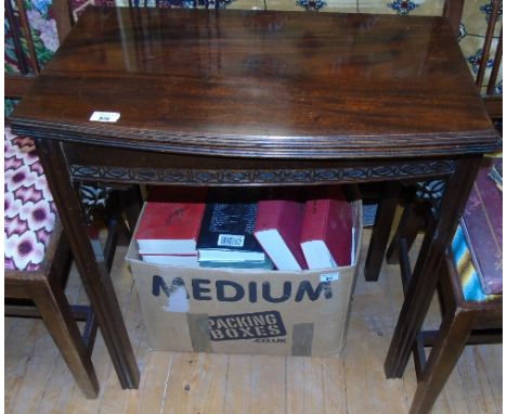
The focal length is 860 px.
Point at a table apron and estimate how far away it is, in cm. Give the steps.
Position in the image: (242, 169)
Edges: (69, 166), (453, 169)
Size in the image = √((453 - 69)² + (169 - 166)²) = 384 px
Real size ≈ 63.5 cm
Distance = focal length · real size / size in the image = 860 · 63.5 / 384 = 142.2 cm
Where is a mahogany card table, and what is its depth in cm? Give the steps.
Position in the image: (259, 121)
Edges: (12, 118), (496, 134)
Size in the image = √((496 - 12)² + (134 - 118)²) = 484 px
Real size ≈ 80.9 cm
Distance = focal length · real size / size in the image = 860 · 80.9 / 484 = 143.7 cm
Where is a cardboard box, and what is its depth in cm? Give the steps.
Position in the image: (246, 307)
Edges: (142, 309), (348, 305)
Size in the image = √((348 - 142)² + (309 - 305)²) = 206 px
Real size ≈ 44.0 cm
Distance = focal length · real size / size in the image = 860 · 44.0 / 206 = 183.7 cm
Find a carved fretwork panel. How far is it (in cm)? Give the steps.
Position in the image: (262, 173)
Edges: (70, 173), (454, 167)
Size in the image = √((454 - 70)² + (173 - 167)²) = 384 px
Real size ≈ 63.7 cm
Distance = focal length · real size / size in the image = 860 · 63.7 / 384 = 142.7 cm
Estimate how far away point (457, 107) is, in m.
1.393
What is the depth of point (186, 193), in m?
1.865
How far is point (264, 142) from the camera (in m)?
1.337
